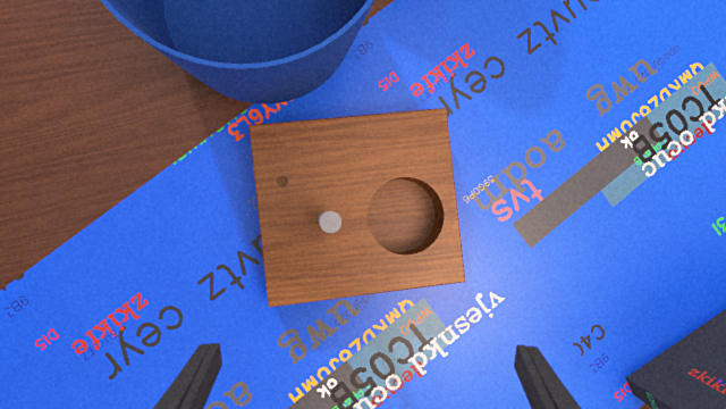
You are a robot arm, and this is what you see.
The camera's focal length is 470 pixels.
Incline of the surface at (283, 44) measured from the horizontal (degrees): 0°
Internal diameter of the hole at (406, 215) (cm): 3.2 cm
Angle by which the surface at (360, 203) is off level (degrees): 0°
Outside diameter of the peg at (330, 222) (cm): 0.7 cm
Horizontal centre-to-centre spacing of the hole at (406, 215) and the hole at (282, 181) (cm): 5.2 cm
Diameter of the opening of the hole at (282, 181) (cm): 0.4 cm
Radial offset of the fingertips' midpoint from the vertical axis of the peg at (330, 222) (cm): 2.8 cm
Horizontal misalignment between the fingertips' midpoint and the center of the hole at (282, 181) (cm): 4.9 cm
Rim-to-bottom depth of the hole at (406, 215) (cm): 1.4 cm
